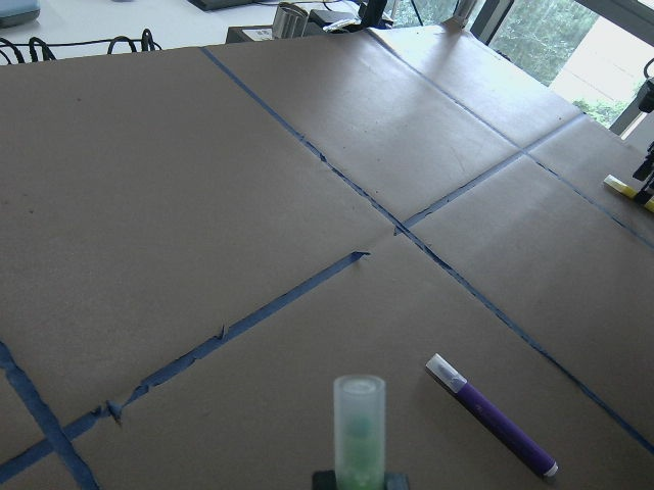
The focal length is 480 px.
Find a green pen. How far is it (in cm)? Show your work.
Pixel: (359, 430)
Edge pixels: (333, 432), (385, 432)
Size in pixels = 385 - 333 = 52 px
Real size ≈ 1.8 cm
Depth = focal length × real size / size in pixels = 480 × 1.8 / 52 = 16.6 cm
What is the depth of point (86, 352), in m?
0.33
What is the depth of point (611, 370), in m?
0.52
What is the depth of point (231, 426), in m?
0.33
